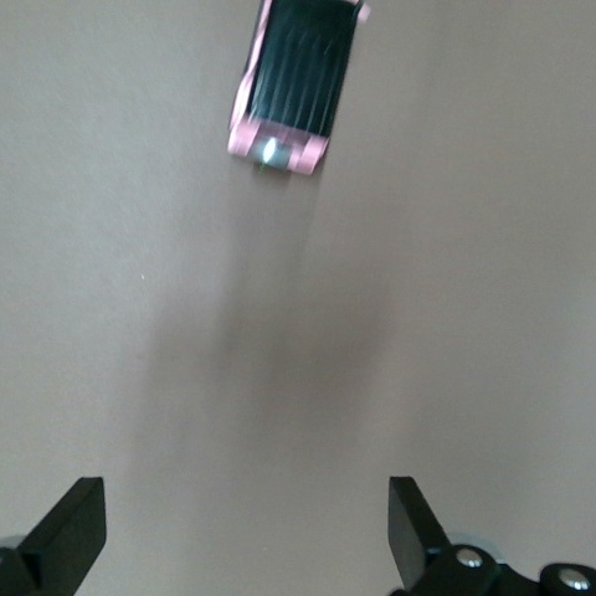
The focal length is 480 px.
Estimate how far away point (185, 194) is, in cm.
27.4
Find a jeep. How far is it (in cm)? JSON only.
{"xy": [296, 81], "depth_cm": 26.4}
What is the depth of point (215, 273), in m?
0.282
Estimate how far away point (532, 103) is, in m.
0.297
